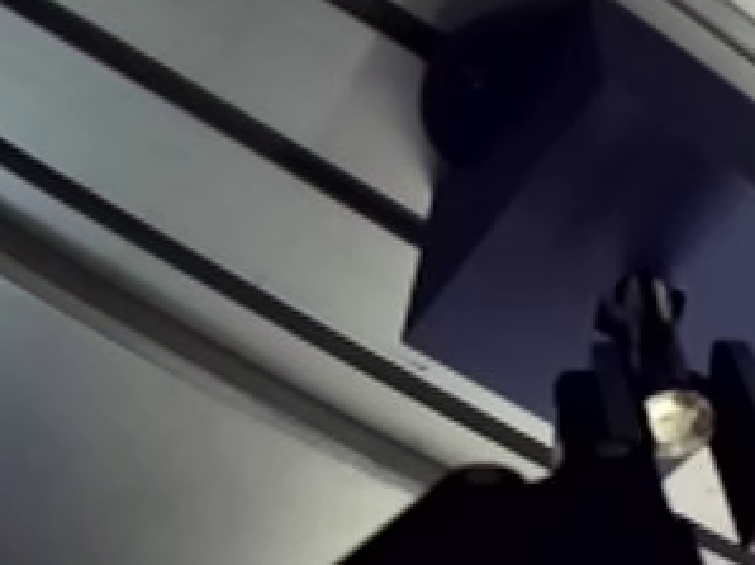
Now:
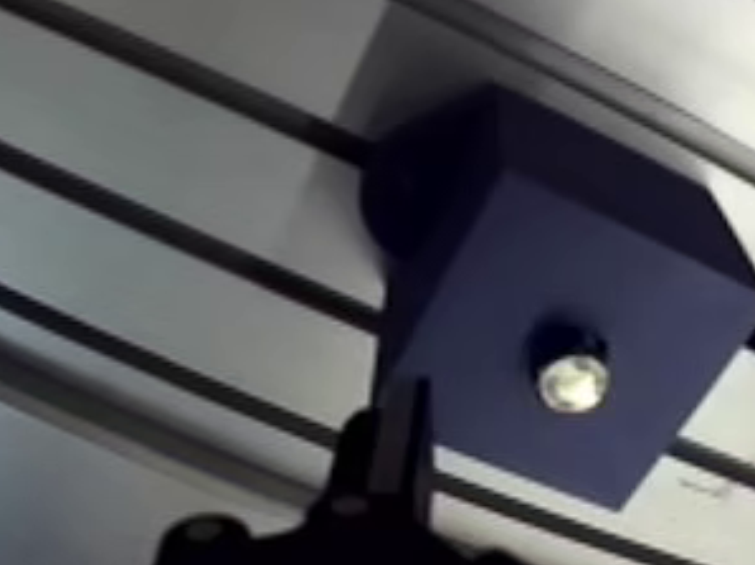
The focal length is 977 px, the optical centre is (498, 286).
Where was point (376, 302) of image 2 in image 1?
[421, 210]
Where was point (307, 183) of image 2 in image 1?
[362, 69]
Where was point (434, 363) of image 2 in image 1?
[488, 287]
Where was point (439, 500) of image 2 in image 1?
[462, 434]
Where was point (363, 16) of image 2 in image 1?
out of view
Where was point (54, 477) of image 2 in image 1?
[48, 361]
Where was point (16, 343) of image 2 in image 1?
[23, 212]
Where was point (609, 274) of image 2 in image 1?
[706, 226]
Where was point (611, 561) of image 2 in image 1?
hidden
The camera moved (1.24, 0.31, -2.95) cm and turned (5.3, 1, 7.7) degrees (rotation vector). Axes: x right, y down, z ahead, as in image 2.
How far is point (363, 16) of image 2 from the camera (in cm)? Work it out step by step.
In image 1: out of view, so can't triangulate
Depth ≈ 26.2 cm
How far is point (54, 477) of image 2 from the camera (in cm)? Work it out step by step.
In image 1: (48, 361)
Lens distortion: too large to triangulate
Depth ≈ 32.1 cm
